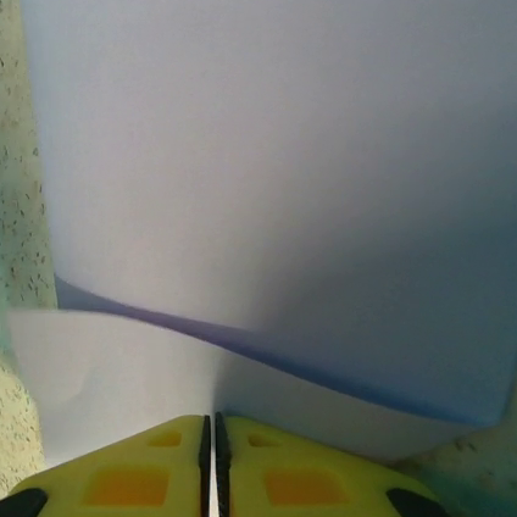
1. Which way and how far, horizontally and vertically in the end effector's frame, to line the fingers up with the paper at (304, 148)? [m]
right by 0.014 metres and up by 0.055 metres
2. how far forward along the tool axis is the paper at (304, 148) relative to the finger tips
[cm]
0.8 centimetres
